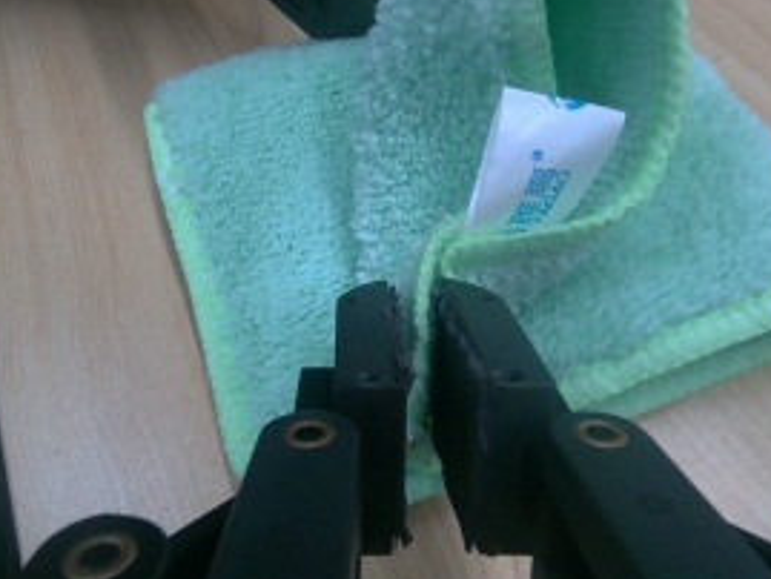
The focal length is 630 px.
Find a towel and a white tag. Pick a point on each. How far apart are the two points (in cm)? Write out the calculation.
Towel: pixel (692, 276), depth ≈ 11.6 cm
White tag: pixel (551, 133), depth ≈ 9.4 cm
Difference in the image plane ≈ 3.9 cm
Depth difference = 11.6 − 9.4 = 2.2 cm
Total distance = √(difference in the image plane² + depth difference²) = √(3.9² + 2.2²) = 4.5 cm
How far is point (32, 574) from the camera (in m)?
0.052
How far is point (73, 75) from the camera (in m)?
0.201
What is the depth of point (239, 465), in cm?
12.3
